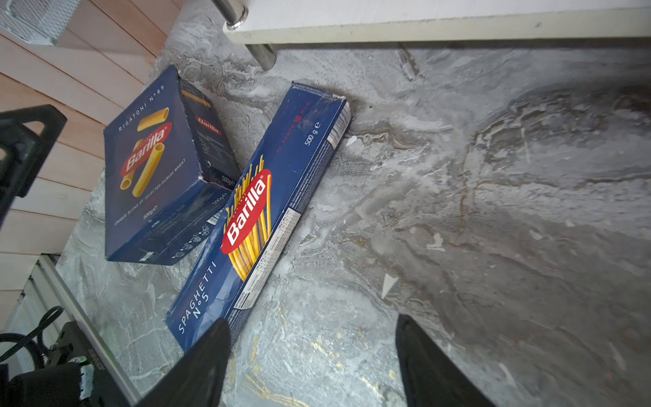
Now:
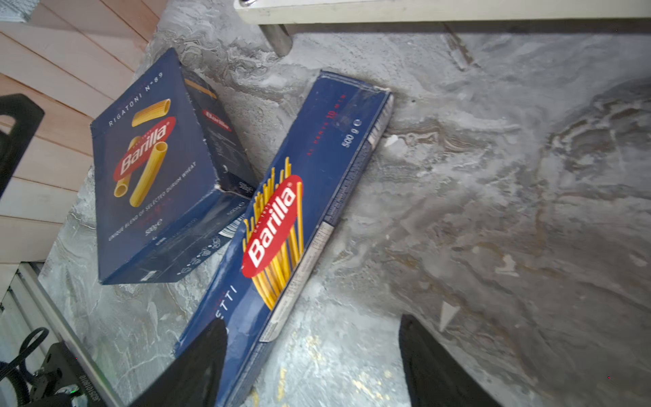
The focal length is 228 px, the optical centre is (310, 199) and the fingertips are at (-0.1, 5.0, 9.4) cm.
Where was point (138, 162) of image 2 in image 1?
[140, 160]
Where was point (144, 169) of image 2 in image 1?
[145, 166]
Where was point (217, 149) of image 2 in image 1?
[204, 148]
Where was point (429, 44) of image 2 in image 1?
[385, 59]
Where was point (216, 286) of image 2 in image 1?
[201, 263]
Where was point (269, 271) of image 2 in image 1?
[242, 249]
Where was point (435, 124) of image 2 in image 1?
[386, 126]
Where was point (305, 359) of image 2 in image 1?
[274, 326]
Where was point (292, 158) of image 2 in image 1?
[265, 155]
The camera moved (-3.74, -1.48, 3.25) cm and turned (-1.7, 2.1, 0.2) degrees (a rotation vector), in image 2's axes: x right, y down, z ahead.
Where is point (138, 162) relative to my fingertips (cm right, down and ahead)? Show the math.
Same point in image 1: (140, 160)
Lens distortion: small, but non-square pixels can throw off triangulation
Depth ≈ 21.7 cm
Right of the camera ≈ -16.4 cm
Down from the camera ≈ -3.3 cm
Offset = (right, down, depth) − fingertips = (-16.4, -3.3, 21.7) − (-0.1, 5.0, 9.4) = (-16.3, -8.3, 12.3) cm
Is that point where the fingertips would close? no
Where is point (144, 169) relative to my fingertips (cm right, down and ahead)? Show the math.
Same point in image 1: (145, 166)
Lens distortion: small
Corrected for the turn = (145, 166) rotated by (1.7, -2.1, -0.2) degrees = (131, 159)
Disparity in x = 131 − 144 = -13 px
Pixels from centre = 131 − 310 = -179 px
Depth = (focal length × move right − pixels from centre × move ahead) ÷ disparity = (228 × (-3.74) − (-179) × 3.25) ÷ (-13) = (-852.72 − (-581.75)) ÷ (-13) = -270.97 ÷ (-13) = 20.8 cm
Right of the camera = (x − centre x) × depth ÷ focal length = (144 − 310) × 20.8 ÷ 228 = -15.1 cm
Down from the camera = (y − centre y) × depth ÷ focal length = (169 − 199) × 20.8 ÷ 228 = -2.7 cm
Offset = (right, down, depth) − fingertips = (-15.1, -2.7, 20.8) − (-0.1, 5.0, 9.4) = (-15.0, -7.7, 11.4) cm
Is that point where the fingertips would close? no
